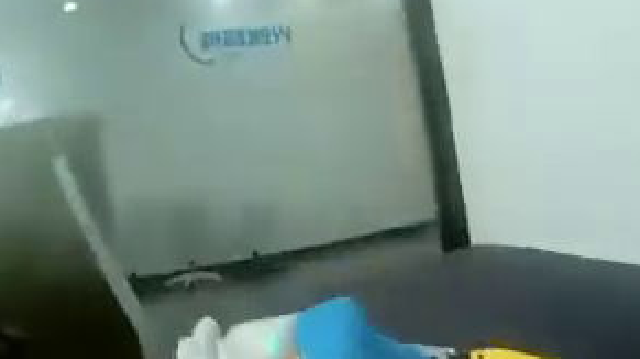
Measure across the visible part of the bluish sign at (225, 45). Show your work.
Real size ≈ 23.7 cm
Opposite edges: (181, 45), (289, 45)
Size in pixels = 289 − 181 = 108 px
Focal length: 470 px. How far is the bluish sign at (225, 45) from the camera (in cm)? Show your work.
Depth = focal length × real size ÷ size in pixels = 470 × 23.7 ÷ 108 = 103.1 cm
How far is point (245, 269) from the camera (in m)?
0.972
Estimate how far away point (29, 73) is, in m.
0.816
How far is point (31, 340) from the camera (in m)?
0.803
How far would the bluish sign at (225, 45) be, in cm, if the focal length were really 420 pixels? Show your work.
Depth = focal length × real size ÷ size in pixels = 420 × 23.7 ÷ 108 = 92.2 cm
